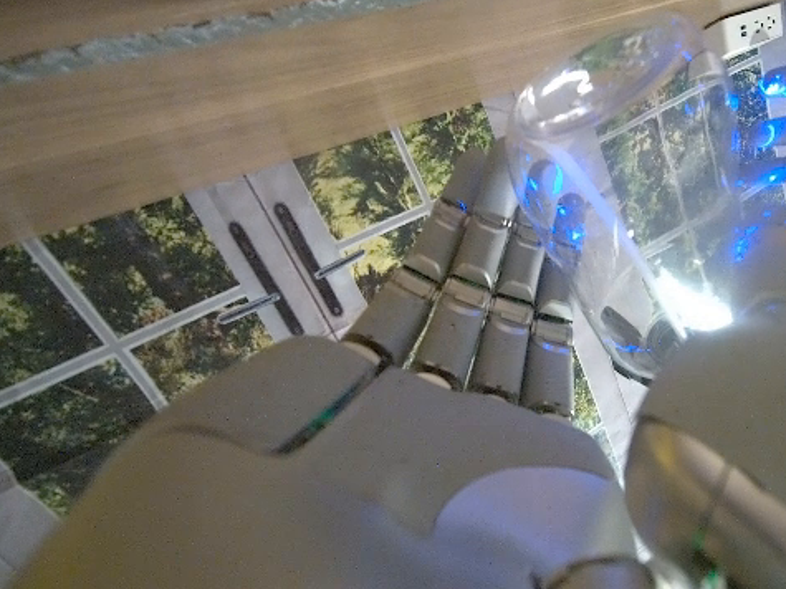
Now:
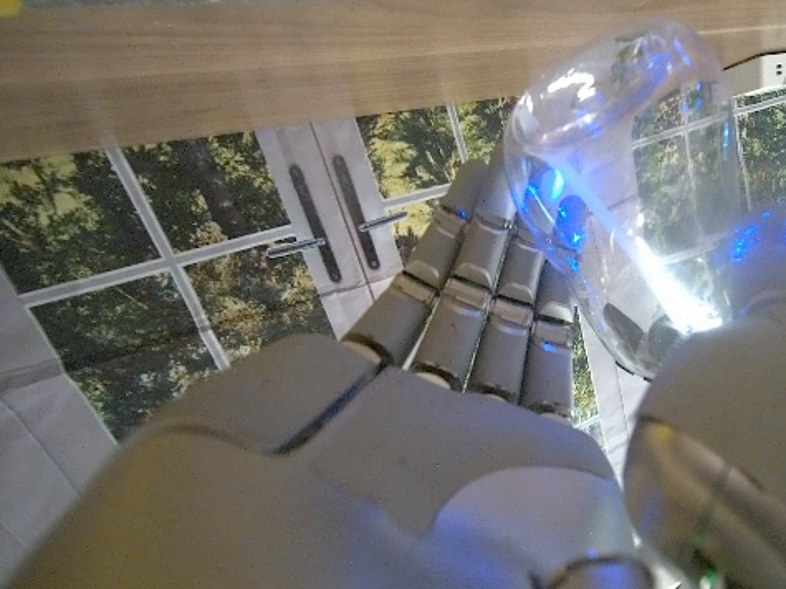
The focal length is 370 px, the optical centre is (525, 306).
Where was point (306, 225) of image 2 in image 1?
[257, 283]
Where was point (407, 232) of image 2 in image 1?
[368, 270]
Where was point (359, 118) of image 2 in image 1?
[297, 159]
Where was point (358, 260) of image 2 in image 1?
[319, 310]
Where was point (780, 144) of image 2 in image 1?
[757, 108]
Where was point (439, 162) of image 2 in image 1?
[391, 191]
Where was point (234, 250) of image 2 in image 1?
[182, 323]
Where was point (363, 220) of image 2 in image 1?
[317, 267]
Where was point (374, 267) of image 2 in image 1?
[338, 313]
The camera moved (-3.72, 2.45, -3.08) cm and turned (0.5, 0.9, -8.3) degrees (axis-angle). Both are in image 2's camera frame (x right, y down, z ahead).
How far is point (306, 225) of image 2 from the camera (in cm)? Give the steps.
Match in image 1: (257, 283)
Lens distortion: small
With the camera's turn undone = (257, 283) rotated by (-0.5, -0.9, 8.3) degrees = (254, 247)
Disparity in x = 254 - 306 = -52 px
Pixels from centre = 254 - 525 = -271 px
Depth = (focal length * move right - pixels from centre * move ahead) / disparity = (370 * (-3.72) - (-271) * (-3.08)) / (-52) = (-1376.4 - 834.68) / (-52) = -2211.08 / (-52) = 42.5 cm
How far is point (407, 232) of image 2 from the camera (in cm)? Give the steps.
Match in image 1: (368, 270)
Lens distortion: small
With the camera's turn undone = (368, 270) rotated by (-0.5, -0.9, 8.3) degrees = (368, 250)
Disparity in x = 368 - 407 = -39 px
Pixels from centre = 368 - 525 = -157 px
Depth = (focal length * move right - pixels from centre * move ahead) / disparity = (370 * (-3.72) - (-157) * (-3.08)) / (-39) = (-1376.4 - 483.56) / (-39) = -1859.96 / (-39) = 47.7 cm
